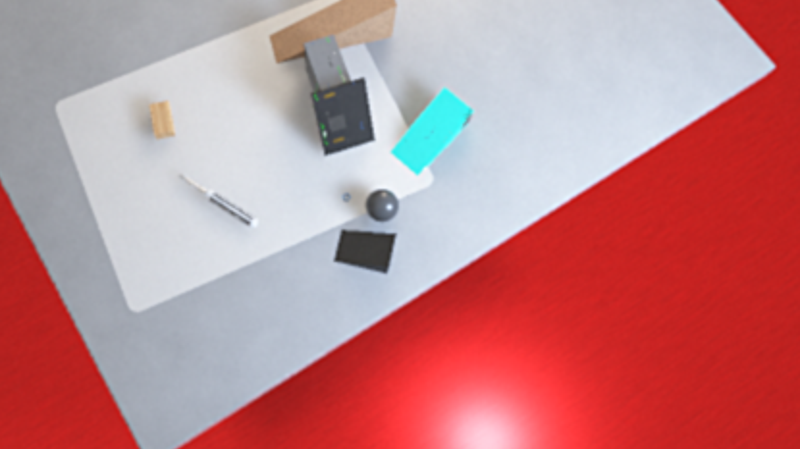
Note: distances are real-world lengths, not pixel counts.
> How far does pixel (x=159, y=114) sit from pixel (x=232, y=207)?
approximately 161 millimetres
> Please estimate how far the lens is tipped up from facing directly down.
approximately 16 degrees
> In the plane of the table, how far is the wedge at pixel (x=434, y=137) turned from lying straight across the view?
approximately 48 degrees
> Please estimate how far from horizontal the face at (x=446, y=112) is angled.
approximately 23 degrees
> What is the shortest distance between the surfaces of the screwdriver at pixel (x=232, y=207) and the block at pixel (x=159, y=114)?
approximately 56 millimetres
